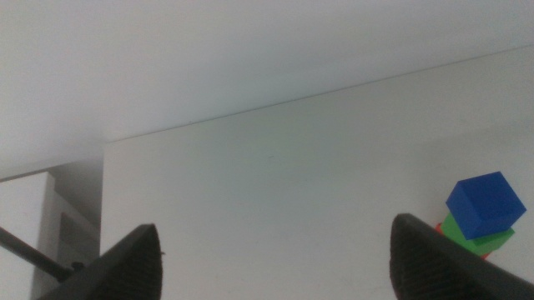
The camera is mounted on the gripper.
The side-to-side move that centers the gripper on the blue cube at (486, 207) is 0.216 meters right.
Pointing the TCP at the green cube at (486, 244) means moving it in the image down.
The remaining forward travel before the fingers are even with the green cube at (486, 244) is 0.244 meters.
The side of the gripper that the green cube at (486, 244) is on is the right.
